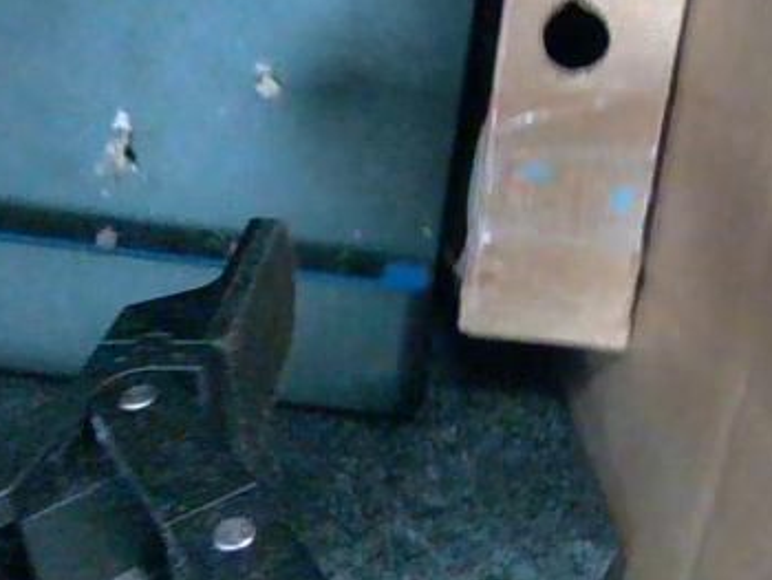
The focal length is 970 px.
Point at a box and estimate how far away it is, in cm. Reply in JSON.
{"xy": [552, 272], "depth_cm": 26.0}
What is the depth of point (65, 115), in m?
0.272
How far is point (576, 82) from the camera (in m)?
0.250
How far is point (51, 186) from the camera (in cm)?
27.6
